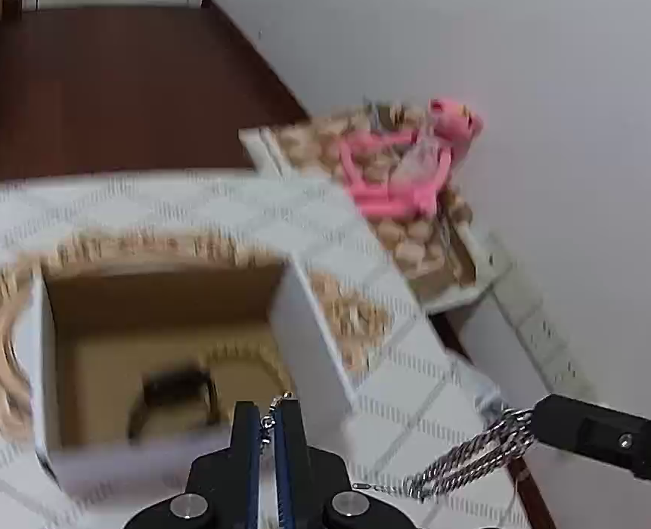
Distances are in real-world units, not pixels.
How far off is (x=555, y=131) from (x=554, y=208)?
0.432 feet

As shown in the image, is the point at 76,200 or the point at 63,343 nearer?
the point at 63,343

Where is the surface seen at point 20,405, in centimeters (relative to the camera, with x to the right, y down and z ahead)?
(-20.0, 9.3, 24.9)

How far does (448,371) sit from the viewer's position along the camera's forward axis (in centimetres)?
40.0

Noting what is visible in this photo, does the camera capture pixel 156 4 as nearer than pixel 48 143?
No

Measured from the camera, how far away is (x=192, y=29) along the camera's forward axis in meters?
1.855

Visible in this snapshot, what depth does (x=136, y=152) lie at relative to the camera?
1138 millimetres

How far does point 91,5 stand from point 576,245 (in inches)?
88.98

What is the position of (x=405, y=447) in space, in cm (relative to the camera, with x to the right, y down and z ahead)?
(6.4, 13.8, 33.3)

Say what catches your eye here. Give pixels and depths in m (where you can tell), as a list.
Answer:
- black watch [175,394]: 0.286 m
- silver chain [474,459]
- open cardboard box [311,330]: 0.301 m

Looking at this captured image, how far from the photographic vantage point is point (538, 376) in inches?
30.47

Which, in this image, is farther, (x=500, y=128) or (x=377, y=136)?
(x=377, y=136)

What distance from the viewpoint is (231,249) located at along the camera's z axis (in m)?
0.409

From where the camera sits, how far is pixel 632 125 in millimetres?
572

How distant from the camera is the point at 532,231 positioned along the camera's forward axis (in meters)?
0.770

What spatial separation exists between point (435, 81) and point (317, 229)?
0.629 meters

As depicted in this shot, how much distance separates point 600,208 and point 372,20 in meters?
0.738

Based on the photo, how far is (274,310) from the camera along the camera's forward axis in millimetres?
354
